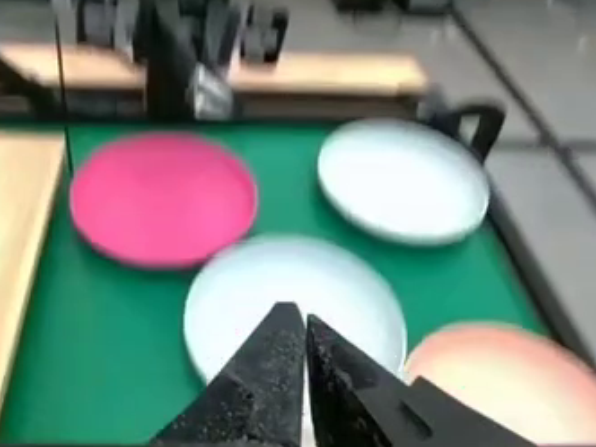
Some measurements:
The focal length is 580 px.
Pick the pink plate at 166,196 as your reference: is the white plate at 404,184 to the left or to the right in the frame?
right
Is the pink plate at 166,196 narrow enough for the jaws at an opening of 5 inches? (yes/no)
No
